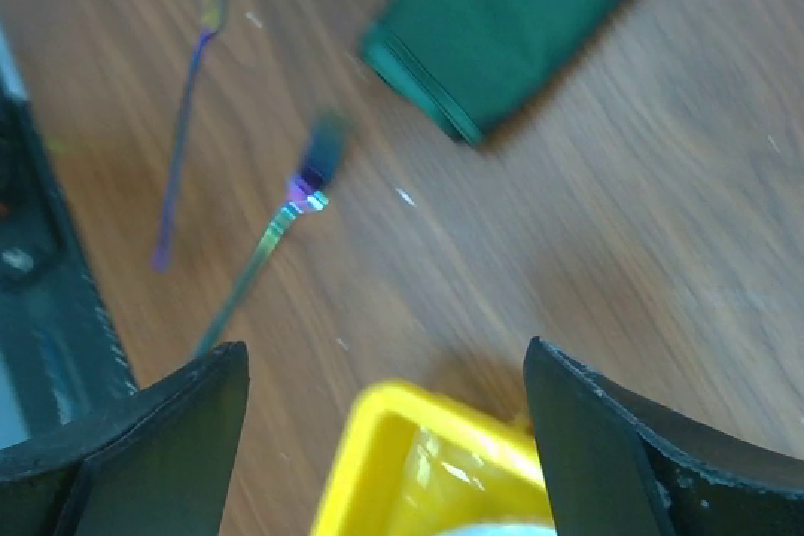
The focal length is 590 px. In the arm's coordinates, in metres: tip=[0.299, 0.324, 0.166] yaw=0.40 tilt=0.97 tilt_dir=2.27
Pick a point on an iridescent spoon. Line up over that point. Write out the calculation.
Iridescent spoon: at (307, 198)
Spot straight below the gripper: (508, 328)
Offset right in the image ≈ -0.114 m
Offset up in the image ≈ 0.072 m
Image right, in the arm's axes = (cos(yaw), sin(yaw)) = (cos(0.40), sin(0.40)) = (0.921, 0.389)
Image up, in the arm's axes = (-sin(yaw), cos(yaw)) = (-0.389, 0.921)
Move = offset right × image right + offset up × image up = -0.114 × (0.921, 0.389) + 0.072 × (-0.389, 0.921) = (-0.133, 0.022) m
New position = tip + move = (0.299, 0.324) + (-0.133, 0.022) = (0.166, 0.346) m
Distance to move = √((-0.133)² + 0.022²) = 0.135 m
Lined up before moving (within 0.02 m)? 0.135 ≥ 0.02, so no
